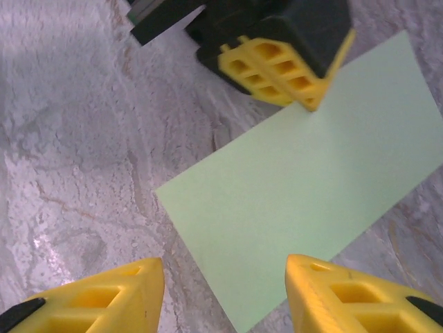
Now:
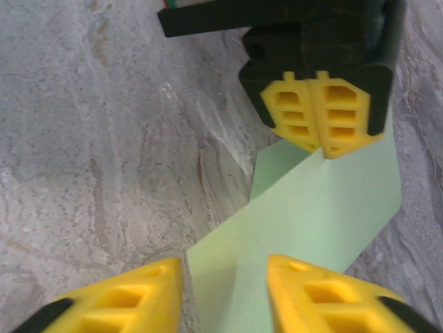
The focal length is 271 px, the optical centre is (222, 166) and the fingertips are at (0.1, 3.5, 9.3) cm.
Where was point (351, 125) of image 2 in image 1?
[299, 74]
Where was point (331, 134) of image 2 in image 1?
[295, 86]
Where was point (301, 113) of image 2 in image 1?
[258, 75]
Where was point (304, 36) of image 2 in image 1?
[210, 15]
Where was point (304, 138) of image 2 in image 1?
[279, 97]
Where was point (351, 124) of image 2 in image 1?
[299, 73]
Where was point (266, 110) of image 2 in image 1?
[234, 81]
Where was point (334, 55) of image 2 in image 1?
[237, 21]
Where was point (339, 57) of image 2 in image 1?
[242, 22]
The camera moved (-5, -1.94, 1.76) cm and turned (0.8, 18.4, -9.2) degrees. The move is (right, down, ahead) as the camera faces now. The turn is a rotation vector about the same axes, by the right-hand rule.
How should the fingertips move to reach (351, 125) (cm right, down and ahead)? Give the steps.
Same point in image 1: (299, 74)
Lens distortion: small
Without the rotation = (299, 74) rotated by (-0.8, -18.4, 9.2) degrees = (223, 88)
Shift in x = 223 - 351 = -128 px
Pixels from centre = 223 - 222 = 1 px
Depth = (focal length × move right - pixels from centre × move ahead) / shift = (271 × (-5) - 1 × 1.76) / (-128) = (-1355 - 1.76) / (-128) = -1356.76 / (-128) = 10.6 cm
Right of the camera = (x - centre x) × depth / focal length = (351 - 222) × 10.6 / 271 = 5.0 cm
Down from the camera = (y - centre y) × depth / focal length = (125 - 166) × 10.6 / 271 = -1.6 cm
Offset = (right, down, depth) - fingertips = (5.0, -1.6, 10.6) - (0.1, 3.5, 9.3) = (4.9, -5.1, 1.3) cm
Between the fingers? no
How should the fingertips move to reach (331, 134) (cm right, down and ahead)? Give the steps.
Same point in image 1: (295, 86)
Lens distortion: small
Without the rotation = (295, 86) rotated by (-0.8, -18.4, 9.2) degrees = (217, 98)
Shift in x = 217 - 331 = -114 px
Pixels from centre = 217 - 222 = -5 px
Depth = (focal length × move right - pixels from centre × move ahead) / shift = (271 × (-5) - (-5) × 1.76) / (-114) = (-1355 - (-8.8)) / (-114) = -1346.2 / (-114) = 11.8 cm
Right of the camera = (x - centre x) × depth / focal length = (331 - 222) × 11.8 / 271 = 4.7 cm
Down from the camera = (y - centre y) × depth / focal length = (134 - 166) × 11.8 / 271 = -1.4 cm
Offset = (right, down, depth) - fingertips = (4.7, -1.4, 11.8) - (0.1, 3.5, 9.3) = (4.6, -4.9, 2.5) cm
Between the fingers? no
